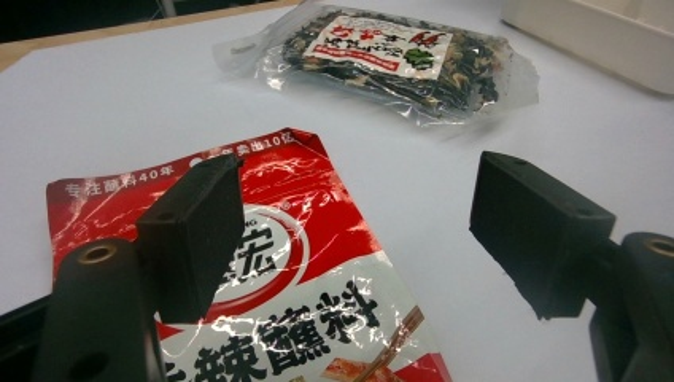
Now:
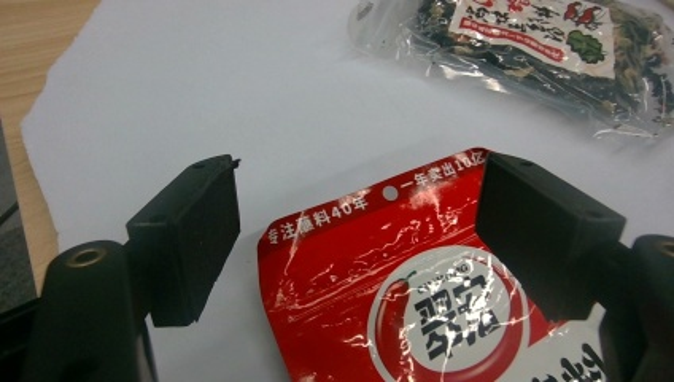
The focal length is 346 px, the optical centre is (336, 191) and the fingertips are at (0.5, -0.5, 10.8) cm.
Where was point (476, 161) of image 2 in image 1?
[285, 140]
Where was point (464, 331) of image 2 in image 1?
[239, 272]
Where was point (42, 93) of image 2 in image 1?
out of view
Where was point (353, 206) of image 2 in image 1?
[160, 172]
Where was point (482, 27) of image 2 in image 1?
[332, 50]
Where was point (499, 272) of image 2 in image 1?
[287, 226]
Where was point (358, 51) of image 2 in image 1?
[228, 76]
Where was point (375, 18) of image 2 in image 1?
[253, 53]
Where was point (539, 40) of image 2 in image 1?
[380, 56]
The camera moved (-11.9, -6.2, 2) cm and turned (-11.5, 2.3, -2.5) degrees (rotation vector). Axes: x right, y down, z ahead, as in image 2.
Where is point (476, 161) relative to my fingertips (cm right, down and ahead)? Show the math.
In image 1: (285, 140)
Lens distortion: small
With the camera's turn undone = (285, 140) rotated by (11.5, -2.3, 2.5) degrees = (272, 63)
Shift in x = 272 - 476 = -204 px
Pixels from centre = 272 - 336 = -64 px
Depth = (focal length * move right - pixels from centre * move ahead) / shift = (346 * (-11.9) - (-64) * 2) / (-204) = (-4117.4 - (-128)) / (-204) = -3989.4 / (-204) = 19.6 cm
Right of the camera = (x - centre x) * depth / focal length = (476 - 336) * 19.6 / 346 = 7.9 cm
Down from the camera = (y - centre y) * depth / focal length = (161 - 191) * 19.6 / 346 = -1.7 cm
From the fingertips = (right, down, depth) - fingertips = (7.9, -1.7, 19.6) - (0.5, -0.5, 10.8) = (7.4, -1.2, 8.8) cm
Is that point where the fingertips would close? no
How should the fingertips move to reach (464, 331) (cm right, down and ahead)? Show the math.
In image 1: (239, 272)
Lens distortion: small
With the camera's turn undone = (239, 272) rotated by (11.5, -2.3, 2.5) degrees = (225, 197)
Shift in x = 225 - 464 = -239 px
Pixels from centre = 225 - 336 = -111 px
Depth = (focal length * move right - pixels from centre * move ahead) / shift = (346 * (-11.9) - (-111) * 2) / (-239) = (-4117.4 - (-222)) / (-239) = -3895.4 / (-239) = 16.3 cm
Right of the camera = (x - centre x) * depth / focal length = (464 - 336) * 16.3 / 346 = 6.0 cm
Down from the camera = (y - centre y) * depth / focal length = (331 - 191) * 16.3 / 346 = 6.6 cm
From the fingertips = (right, down, depth) - fingertips = (6.0, 6.6, 16.3) - (0.5, -0.5, 10.8) = (5.5, 7.1, 5.5) cm
Is that point where the fingertips would close? no
